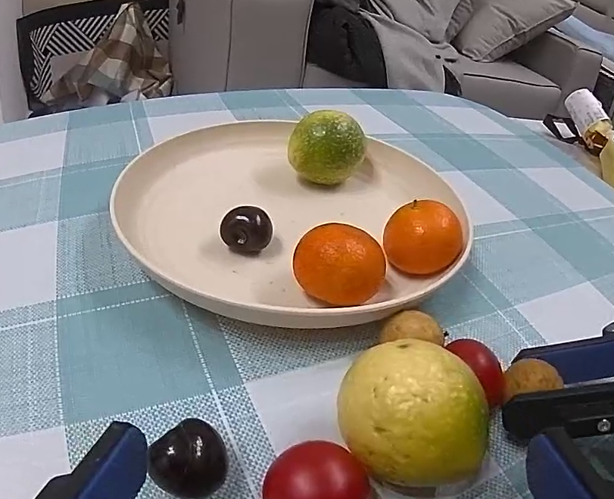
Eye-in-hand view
From this vantage point, how far off is the green citrus seen at x=327, y=148? I need it in cm. Roughly is fine.
27 centimetres
Say the depth of the big yellow-green fruit seen at x=412, y=414. I need it in cm. Roughly is fine.
12 centimetres
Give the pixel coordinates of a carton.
I can't see the carton here.
Is it the surface at x=510, y=146 or the red tomato seen at x=316, y=488 that's closer to the camera?
the red tomato seen at x=316, y=488
Give a pixel on a dark plum, and its distance along the optical axis in cm.
x=189, y=456, 12 centimetres
